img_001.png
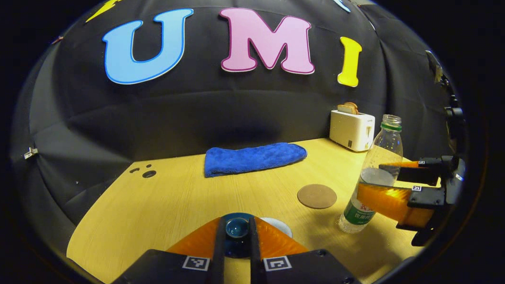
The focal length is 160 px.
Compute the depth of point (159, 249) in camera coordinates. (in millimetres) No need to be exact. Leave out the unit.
163
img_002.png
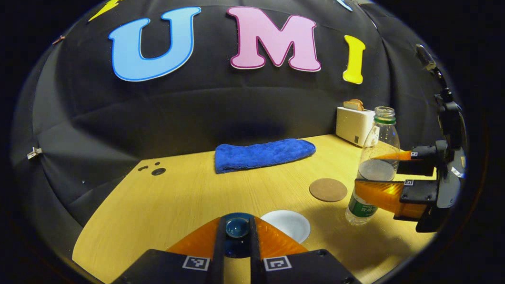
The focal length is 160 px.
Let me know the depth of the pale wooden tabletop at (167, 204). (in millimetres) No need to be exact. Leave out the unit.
291
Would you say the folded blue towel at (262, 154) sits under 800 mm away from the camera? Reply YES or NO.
YES
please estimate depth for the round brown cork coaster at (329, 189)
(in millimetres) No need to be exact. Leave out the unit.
311
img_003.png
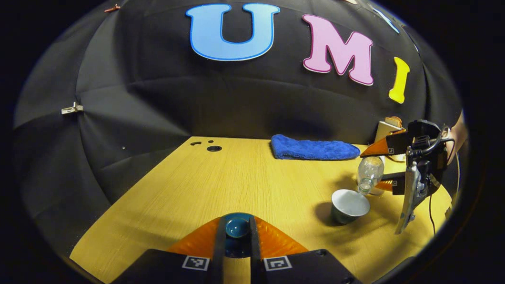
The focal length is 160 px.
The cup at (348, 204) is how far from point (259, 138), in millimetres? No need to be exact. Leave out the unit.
460
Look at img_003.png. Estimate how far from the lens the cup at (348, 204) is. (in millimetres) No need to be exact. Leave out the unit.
225
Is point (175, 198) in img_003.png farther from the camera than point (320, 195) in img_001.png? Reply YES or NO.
NO
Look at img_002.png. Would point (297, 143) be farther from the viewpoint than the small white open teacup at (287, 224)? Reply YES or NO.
YES
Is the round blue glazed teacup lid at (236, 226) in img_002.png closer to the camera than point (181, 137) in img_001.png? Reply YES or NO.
YES
